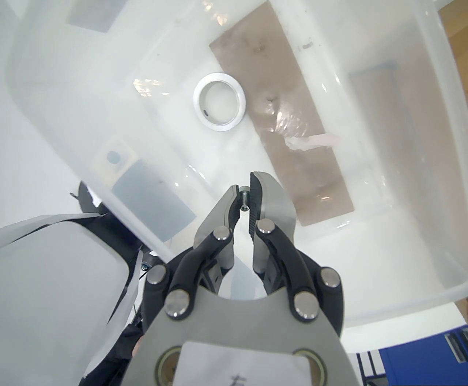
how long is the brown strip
21.7 centimeters or so.

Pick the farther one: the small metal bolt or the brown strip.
the brown strip

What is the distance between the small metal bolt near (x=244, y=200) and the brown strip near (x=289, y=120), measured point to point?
About 9.6 centimeters.

